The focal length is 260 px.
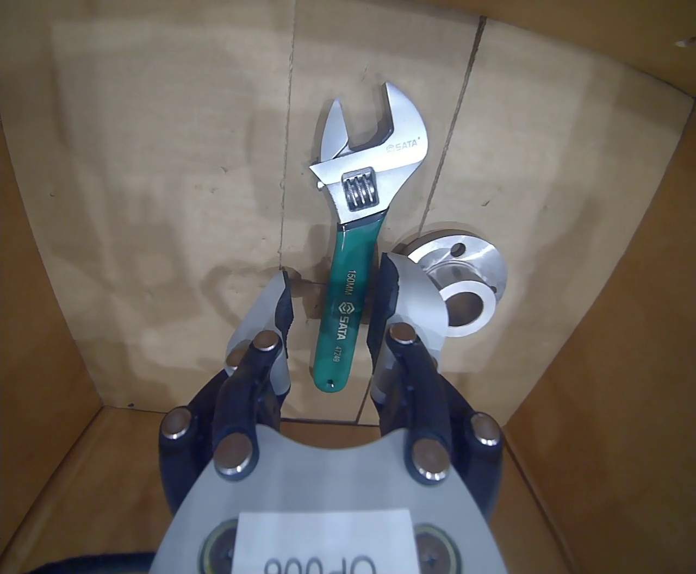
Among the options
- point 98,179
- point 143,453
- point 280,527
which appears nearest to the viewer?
point 280,527

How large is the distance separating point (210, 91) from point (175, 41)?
0.060ft

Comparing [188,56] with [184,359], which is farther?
[184,359]

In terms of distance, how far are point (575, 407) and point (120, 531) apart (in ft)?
0.856

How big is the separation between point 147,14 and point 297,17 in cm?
5.0

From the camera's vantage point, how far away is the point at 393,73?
89mm

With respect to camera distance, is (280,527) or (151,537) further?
(151,537)

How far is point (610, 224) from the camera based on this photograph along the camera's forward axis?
11.6 centimetres

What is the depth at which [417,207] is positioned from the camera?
4.39 inches

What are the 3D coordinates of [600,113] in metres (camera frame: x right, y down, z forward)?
(0.108, -0.068, 0.093)

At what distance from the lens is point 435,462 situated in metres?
0.053

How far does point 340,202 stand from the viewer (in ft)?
0.338

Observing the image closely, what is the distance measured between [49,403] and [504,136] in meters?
0.244

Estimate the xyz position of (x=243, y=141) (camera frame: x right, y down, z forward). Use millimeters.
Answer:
(-35, -53, 99)

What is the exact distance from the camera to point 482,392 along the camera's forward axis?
0.173 metres

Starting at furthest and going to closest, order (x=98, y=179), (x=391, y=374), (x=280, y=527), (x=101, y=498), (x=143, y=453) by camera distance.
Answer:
(x=143, y=453) → (x=101, y=498) → (x=98, y=179) → (x=391, y=374) → (x=280, y=527)

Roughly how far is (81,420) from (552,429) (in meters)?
0.294

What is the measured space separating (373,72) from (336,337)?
0.114 m

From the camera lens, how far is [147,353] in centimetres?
14.8

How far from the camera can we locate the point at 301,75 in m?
0.089

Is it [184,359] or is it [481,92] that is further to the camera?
[184,359]

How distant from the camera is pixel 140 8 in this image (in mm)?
77

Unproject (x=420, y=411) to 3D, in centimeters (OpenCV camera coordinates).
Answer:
(2.2, 3.4, 6.5)
